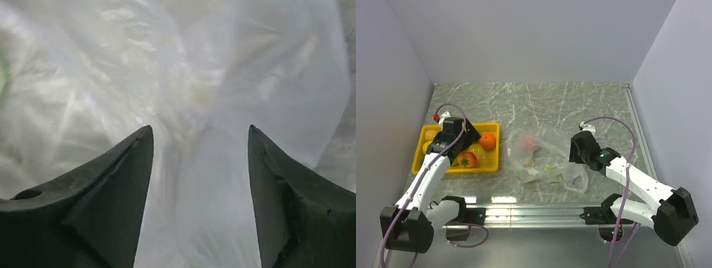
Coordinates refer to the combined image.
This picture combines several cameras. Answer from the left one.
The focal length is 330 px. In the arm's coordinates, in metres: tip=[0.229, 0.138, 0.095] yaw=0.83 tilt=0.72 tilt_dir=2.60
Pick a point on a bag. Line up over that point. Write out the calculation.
Bag: at (196, 172)
Where the gripper would land: (226, 99)
Error right in the image ≈ -0.022 m
Error up in the image ≈ -0.057 m
Image right, in the arm's axes = (cos(yaw), sin(yaw)) = (cos(0.83), sin(0.83)) = (0.675, 0.738)
Image up, in the arm's axes = (-sin(yaw), cos(yaw)) = (-0.738, 0.675)
Move = error right × image right + error up × image up = -0.022 × (0.675, 0.738) + (-0.057) × (-0.738, 0.675) = (0.027, -0.055) m
New position = tip + move = (0.229, 0.138) + (0.027, -0.055) = (0.256, 0.083) m
Length of the move = √(0.027² + (-0.055)²) = 0.061 m
Already lined up (within 0.02 m)? 0.061 ≥ 0.02, so no
